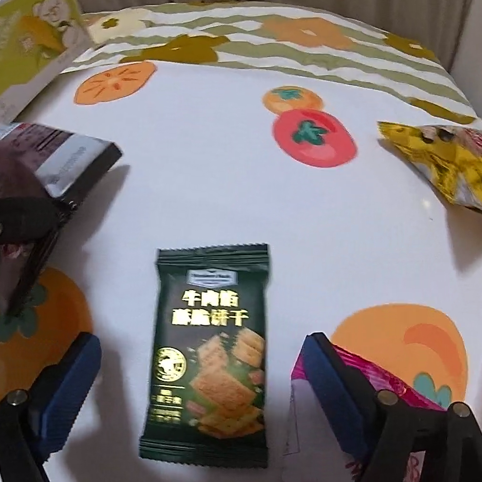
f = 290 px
Please report the distance between the lens and the dark green packet. Reply in plain English.
=> About 10.7 cm.
How wide do my fingers need to spread to hold the dark green packet? Reply in plain English.
=> Something like 4.8 cm.
